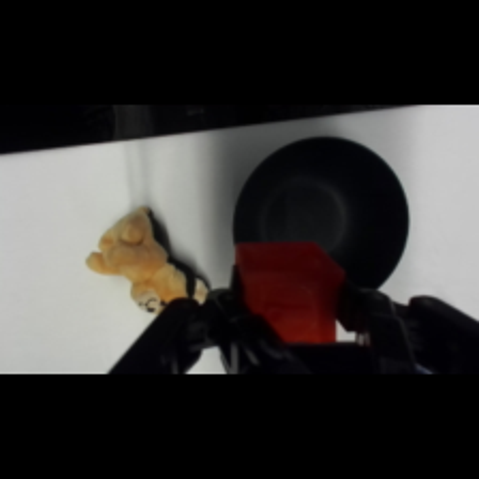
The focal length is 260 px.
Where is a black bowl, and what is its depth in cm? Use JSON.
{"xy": [321, 208], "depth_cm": 31.4}
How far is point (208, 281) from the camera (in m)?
0.332
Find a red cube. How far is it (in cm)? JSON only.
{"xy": [289, 291], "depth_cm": 13.1}
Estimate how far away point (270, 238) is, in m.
0.320
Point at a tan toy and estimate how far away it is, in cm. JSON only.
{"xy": [137, 259], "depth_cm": 26.5}
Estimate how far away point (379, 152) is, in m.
0.307
